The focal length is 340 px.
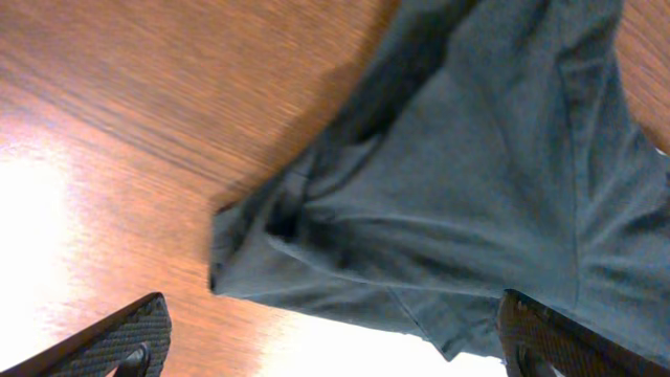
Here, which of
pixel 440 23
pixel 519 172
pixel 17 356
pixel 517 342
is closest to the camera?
pixel 517 342

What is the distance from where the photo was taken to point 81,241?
8.07 inches

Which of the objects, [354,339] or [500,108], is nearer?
[500,108]

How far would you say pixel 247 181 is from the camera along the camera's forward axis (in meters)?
0.203

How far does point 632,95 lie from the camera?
0.216m

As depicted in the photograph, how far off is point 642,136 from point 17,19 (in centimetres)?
35.0

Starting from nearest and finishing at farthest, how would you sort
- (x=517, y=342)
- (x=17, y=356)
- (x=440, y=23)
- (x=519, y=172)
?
(x=517, y=342) < (x=440, y=23) < (x=519, y=172) < (x=17, y=356)

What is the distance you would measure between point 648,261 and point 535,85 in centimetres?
15.3

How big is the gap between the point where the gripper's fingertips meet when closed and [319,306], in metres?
0.148

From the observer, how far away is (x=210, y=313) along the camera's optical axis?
23.5 cm

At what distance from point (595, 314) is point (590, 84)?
0.171 m

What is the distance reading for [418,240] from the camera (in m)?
0.215

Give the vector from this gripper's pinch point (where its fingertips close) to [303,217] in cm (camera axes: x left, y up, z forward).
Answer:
(1.8, 1.7, 10.5)

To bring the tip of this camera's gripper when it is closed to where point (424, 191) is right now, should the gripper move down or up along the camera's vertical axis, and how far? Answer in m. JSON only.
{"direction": "up", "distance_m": 0.033}

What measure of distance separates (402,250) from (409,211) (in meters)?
0.030

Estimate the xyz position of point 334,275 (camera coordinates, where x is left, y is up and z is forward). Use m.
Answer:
(0.001, -0.054, 0.213)

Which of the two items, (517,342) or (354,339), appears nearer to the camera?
(517,342)

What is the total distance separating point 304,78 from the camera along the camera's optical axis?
0.608ft

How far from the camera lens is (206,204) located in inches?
8.10

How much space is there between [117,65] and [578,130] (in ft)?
0.846

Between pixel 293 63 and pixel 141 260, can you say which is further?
pixel 141 260

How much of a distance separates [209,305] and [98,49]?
16.6 cm

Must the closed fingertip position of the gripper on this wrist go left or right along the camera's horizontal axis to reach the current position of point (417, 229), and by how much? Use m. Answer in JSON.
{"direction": "right", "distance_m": 0.051}

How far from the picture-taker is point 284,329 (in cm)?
24.8

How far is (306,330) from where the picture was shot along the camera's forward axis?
0.824 feet

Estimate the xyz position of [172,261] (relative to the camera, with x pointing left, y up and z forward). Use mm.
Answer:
(105, -46, 217)

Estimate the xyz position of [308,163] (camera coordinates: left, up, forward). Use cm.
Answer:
(1.6, 1.5, 19.5)
